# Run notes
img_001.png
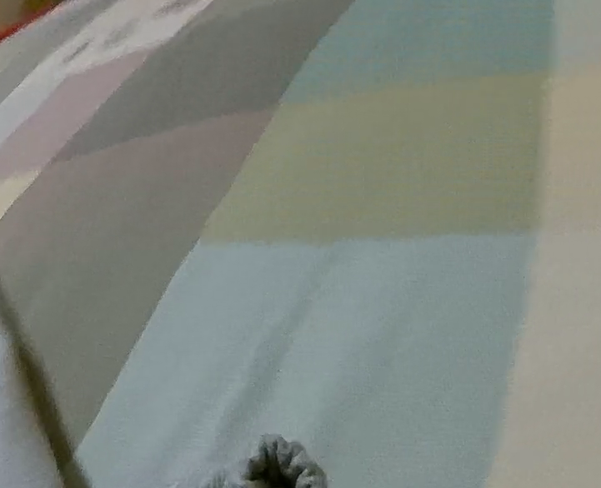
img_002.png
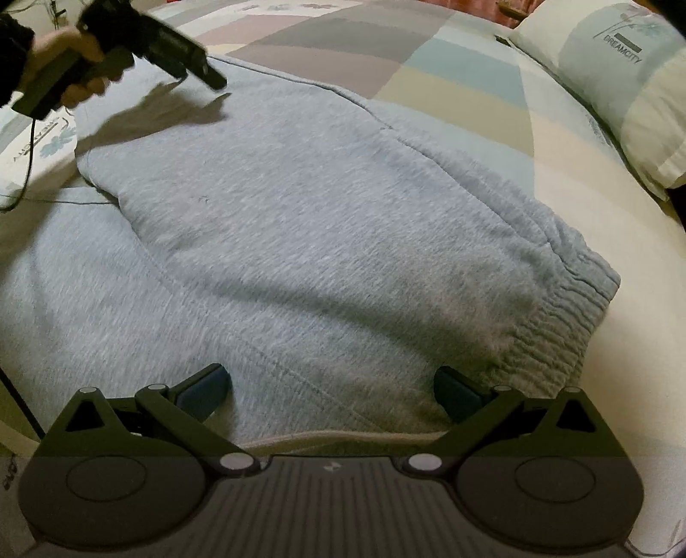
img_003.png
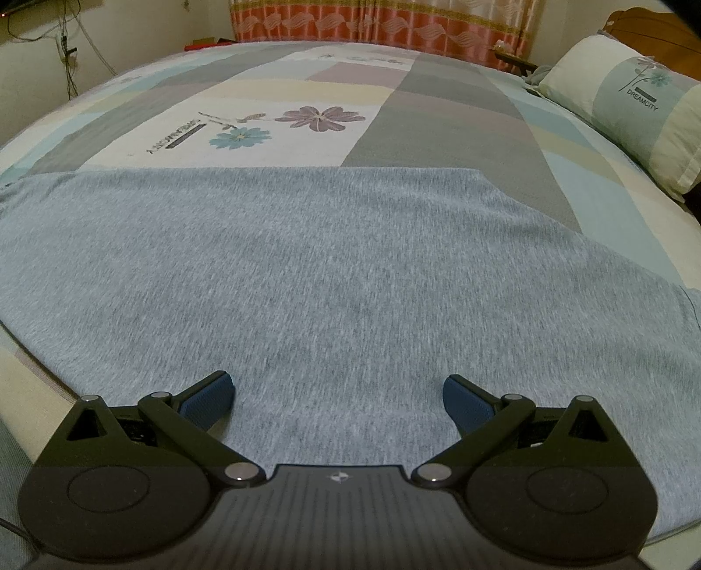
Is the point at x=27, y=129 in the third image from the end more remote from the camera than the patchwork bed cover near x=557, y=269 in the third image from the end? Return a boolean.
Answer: true
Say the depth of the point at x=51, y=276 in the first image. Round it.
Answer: Looks like 40 centimeters.
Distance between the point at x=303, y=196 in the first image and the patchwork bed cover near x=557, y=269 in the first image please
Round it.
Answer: ~15 centimeters
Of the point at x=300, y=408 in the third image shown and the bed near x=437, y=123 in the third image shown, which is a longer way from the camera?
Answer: The bed near x=437, y=123 in the third image shown is the farther one.
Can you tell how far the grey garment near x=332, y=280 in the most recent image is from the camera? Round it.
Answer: Roughly 19 centimeters from the viewpoint.
